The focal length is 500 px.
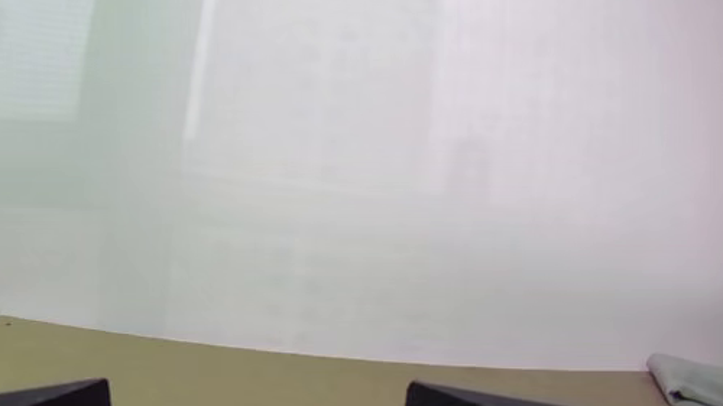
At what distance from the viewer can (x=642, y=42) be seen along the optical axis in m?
0.706

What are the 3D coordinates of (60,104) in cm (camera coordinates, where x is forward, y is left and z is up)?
(47.6, 32.6, 12.0)

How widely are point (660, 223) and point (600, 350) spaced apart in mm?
234

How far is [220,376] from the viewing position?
453 millimetres

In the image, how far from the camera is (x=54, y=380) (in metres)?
0.355

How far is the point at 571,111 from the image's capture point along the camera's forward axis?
2.187 ft

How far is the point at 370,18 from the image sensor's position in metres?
0.574

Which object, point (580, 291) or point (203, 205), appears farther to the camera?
point (580, 291)

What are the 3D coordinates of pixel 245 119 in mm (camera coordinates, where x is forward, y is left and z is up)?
(540, 126, 95)

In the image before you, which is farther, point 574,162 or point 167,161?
point 574,162

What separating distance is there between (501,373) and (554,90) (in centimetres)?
38.8

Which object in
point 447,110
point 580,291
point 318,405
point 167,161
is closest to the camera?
point 318,405

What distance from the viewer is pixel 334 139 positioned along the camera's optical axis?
570 mm

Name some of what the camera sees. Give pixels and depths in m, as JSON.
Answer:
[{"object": "white blind", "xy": [495, 130], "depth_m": 0.630}]

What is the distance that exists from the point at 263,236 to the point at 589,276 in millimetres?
481

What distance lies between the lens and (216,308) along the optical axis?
54.1cm

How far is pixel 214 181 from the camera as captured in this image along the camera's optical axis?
21.01 inches

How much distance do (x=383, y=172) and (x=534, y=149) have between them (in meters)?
0.221
